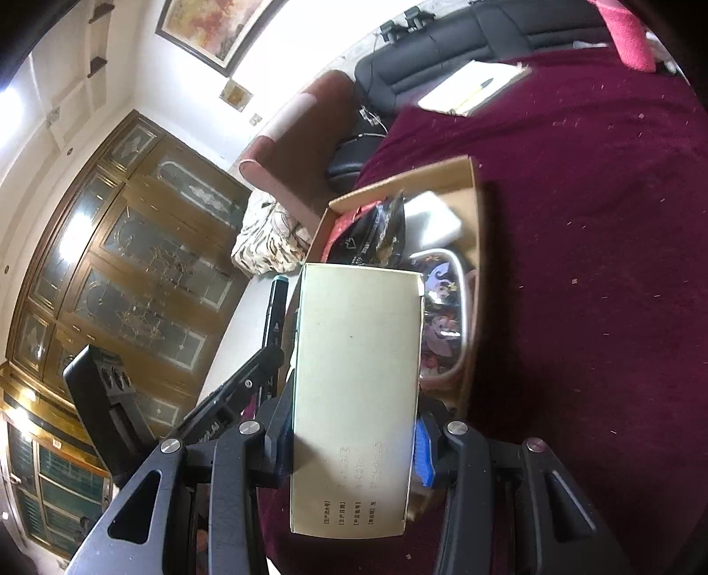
Which one is more in the foreground, point [227, 113] or the pale flat carton at [358, 398]? The pale flat carton at [358, 398]
Which one is more in the foreground, point [548, 360] or point [151, 166]? Point [548, 360]
Which one is more in the foreground, point [509, 159] or point [443, 333]? Point [443, 333]
Which one is more in the foreground, point [282, 87] or point [554, 285]? Point [554, 285]
